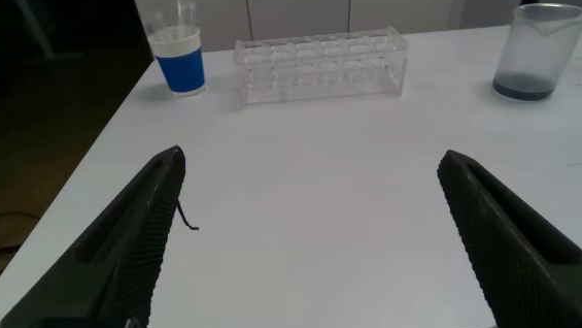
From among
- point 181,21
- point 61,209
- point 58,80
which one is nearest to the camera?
point 61,209

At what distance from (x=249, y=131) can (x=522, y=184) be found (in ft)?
1.026

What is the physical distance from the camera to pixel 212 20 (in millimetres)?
1285

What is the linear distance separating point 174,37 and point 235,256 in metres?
0.361

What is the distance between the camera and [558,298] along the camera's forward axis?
0.066m

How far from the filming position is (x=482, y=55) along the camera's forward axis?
0.582m

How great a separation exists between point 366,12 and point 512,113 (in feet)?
3.330

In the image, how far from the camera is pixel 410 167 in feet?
1.207

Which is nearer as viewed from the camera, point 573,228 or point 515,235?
point 515,235

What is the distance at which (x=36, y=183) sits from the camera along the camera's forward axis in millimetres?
1571

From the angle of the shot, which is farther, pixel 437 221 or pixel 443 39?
pixel 443 39

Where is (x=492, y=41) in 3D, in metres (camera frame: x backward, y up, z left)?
(-0.624, 0.224, -0.371)

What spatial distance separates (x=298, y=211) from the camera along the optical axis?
1.078ft

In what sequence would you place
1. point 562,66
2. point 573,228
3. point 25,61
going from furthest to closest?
point 25,61 → point 562,66 → point 573,228

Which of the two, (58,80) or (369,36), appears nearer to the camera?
(369,36)

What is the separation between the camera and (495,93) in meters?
0.479

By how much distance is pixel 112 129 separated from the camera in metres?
0.470

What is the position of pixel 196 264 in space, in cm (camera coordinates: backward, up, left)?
(-28.8, -8.8, 8.3)

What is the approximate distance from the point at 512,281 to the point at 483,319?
0.201 m

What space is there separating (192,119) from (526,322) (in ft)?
1.501

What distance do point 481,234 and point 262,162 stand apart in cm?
31.2

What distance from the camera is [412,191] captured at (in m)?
0.341

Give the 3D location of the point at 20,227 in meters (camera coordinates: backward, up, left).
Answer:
(-1.356, -0.269, 1.149)
